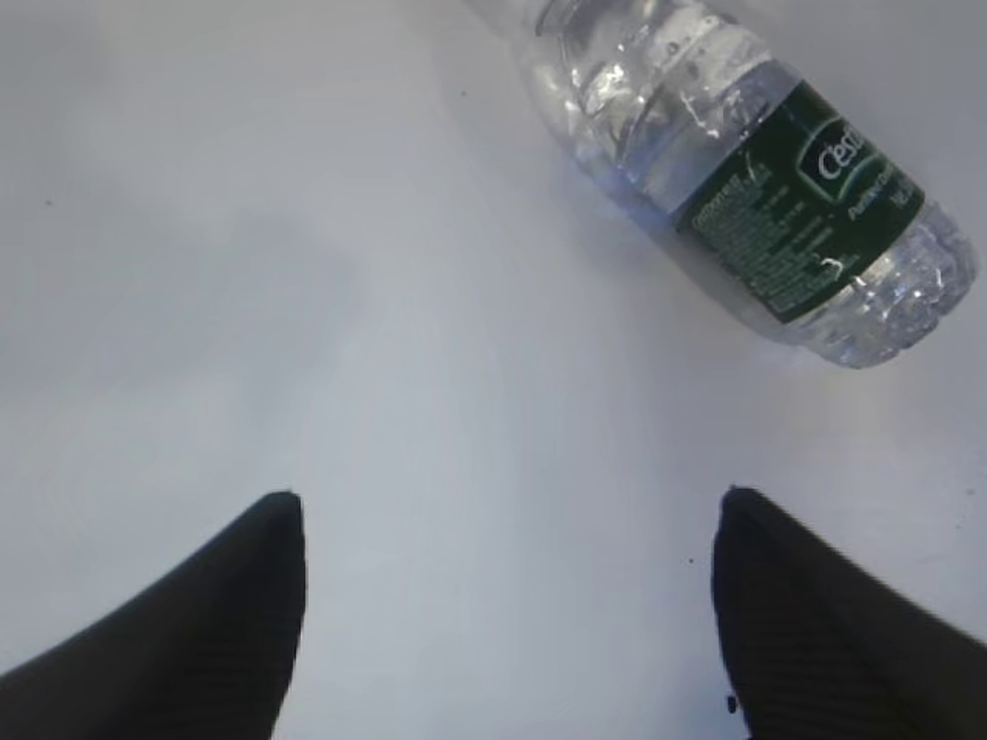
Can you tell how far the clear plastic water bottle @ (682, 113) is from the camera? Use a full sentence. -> Looking through the camera, the clear plastic water bottle @ (682, 113) is about 241 mm away.
